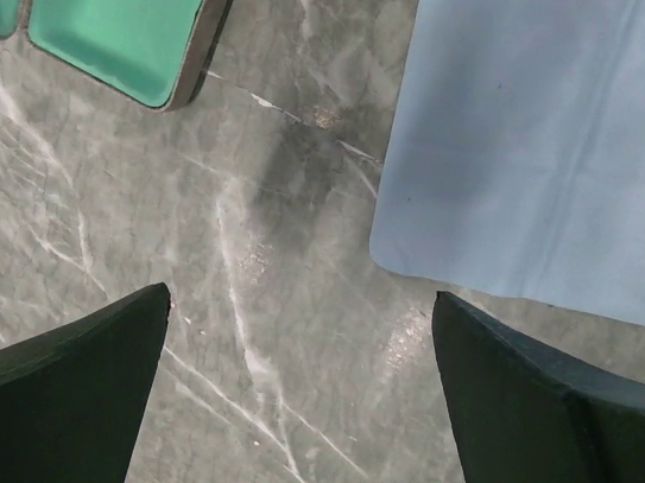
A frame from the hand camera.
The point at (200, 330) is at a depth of two hundred twenty-three millimetres.
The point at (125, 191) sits two hundred six millimetres from the camera.
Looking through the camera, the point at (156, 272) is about two hundred seventeen millimetres away.
